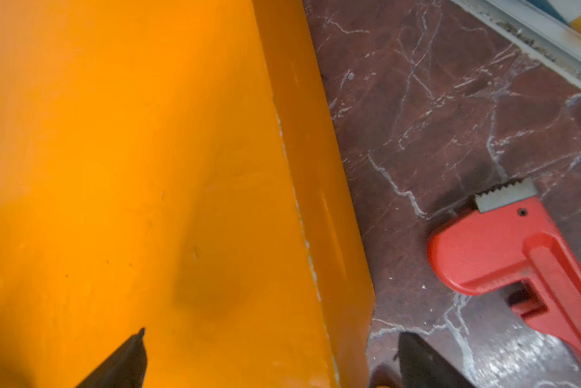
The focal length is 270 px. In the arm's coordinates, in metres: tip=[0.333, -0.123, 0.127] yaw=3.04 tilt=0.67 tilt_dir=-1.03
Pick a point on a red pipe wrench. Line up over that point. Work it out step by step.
Red pipe wrench: at (520, 256)
Going straight down, the gripper lands at: (272, 348)
Offset right in the picture ≈ 0.096 m
Offset up in the picture ≈ 0.024 m
Picture right, in the arm's axes = (cos(yaw), sin(yaw)) = (cos(3.04), sin(3.04)) = (-0.995, 0.101)
Picture up, in the arm's axes = (-sin(yaw), cos(yaw)) = (-0.101, -0.995)
Move = offset right × picture right + offset up × picture up = 0.096 × (-0.995, 0.101) + 0.024 × (-0.101, -0.995) = (-0.098, -0.014) m
Target = tip + move = (0.333, -0.123) + (-0.098, -0.014) = (0.235, -0.137) m
Length of the move = √((-0.098)² + (-0.014)²) = 0.099 m
Already lined up (within 0.02 m)? 0.099 ≥ 0.02, so no
